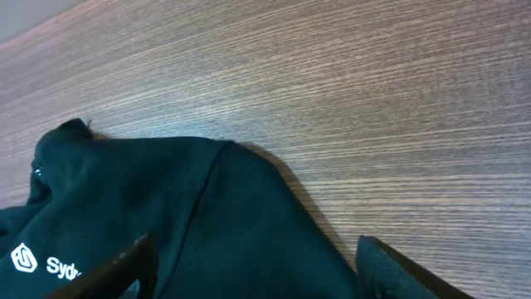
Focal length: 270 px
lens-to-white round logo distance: 21.1 cm
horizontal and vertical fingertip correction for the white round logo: left: 19.0 cm, then down: 9.5 cm
